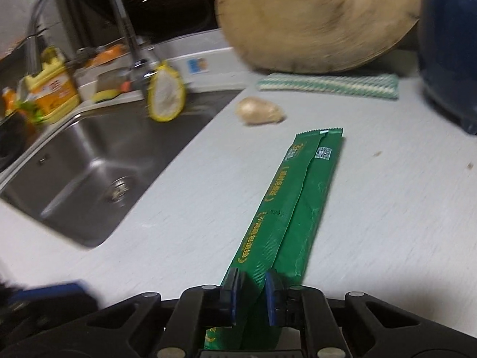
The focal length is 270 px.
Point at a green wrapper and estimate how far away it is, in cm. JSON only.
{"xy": [279, 237], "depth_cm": 17.6}
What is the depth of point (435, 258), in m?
0.17
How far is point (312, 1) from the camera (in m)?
0.35
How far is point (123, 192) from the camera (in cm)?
69.5
